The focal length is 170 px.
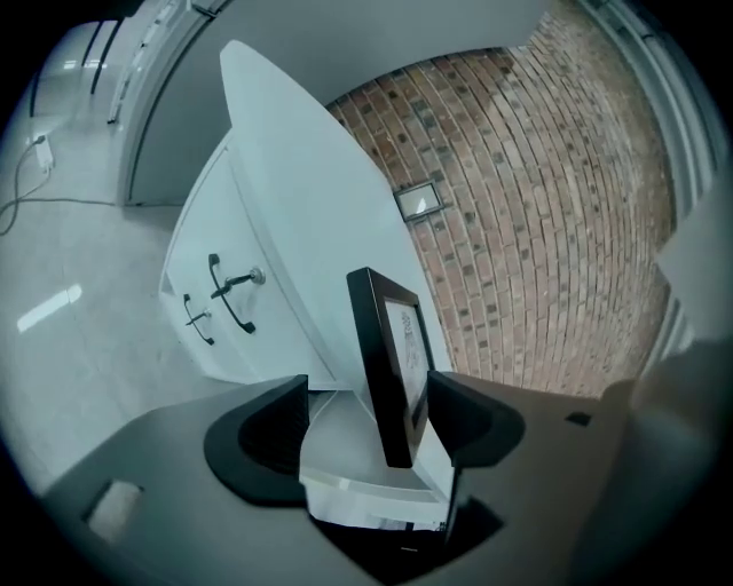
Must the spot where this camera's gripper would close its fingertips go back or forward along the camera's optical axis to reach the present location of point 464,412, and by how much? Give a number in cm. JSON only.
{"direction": "back", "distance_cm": 4.4}

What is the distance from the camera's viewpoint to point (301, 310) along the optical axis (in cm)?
16.2

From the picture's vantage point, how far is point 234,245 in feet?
0.520

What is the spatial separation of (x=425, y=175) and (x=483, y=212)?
245mm

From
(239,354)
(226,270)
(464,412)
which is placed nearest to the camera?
(464,412)

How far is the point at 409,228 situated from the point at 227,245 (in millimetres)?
579

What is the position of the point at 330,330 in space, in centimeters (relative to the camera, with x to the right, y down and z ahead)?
(-4.0, 4.0, 17.2)

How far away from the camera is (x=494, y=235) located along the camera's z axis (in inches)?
21.22

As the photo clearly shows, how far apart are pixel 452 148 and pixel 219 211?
68.9 cm

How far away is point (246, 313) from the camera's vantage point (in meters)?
0.191

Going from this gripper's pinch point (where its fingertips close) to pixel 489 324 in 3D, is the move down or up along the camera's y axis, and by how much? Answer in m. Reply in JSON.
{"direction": "down", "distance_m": 0.096}

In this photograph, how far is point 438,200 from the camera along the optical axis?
1.755ft

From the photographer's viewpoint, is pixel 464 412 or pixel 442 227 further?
pixel 442 227

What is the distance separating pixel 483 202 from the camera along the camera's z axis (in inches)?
19.99

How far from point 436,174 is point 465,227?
21.4 cm

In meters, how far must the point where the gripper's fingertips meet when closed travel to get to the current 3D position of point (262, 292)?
0.146

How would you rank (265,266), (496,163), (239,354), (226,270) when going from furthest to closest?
(496,163) > (239,354) > (226,270) > (265,266)

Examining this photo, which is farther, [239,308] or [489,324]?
[489,324]

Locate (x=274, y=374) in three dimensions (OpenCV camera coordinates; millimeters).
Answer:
(-143, 127, 226)

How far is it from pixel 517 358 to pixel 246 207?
43.62 inches

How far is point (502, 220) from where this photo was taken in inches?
20.09

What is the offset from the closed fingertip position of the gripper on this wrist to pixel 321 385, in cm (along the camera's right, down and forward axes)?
(-6.9, 6.6, 8.8)

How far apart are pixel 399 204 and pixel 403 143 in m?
0.234

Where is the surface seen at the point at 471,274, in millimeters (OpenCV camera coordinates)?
(395, -64, 615)

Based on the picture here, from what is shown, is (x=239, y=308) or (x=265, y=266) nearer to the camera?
(x=265, y=266)

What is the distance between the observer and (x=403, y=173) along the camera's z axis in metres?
0.545

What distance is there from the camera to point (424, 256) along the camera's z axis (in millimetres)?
642
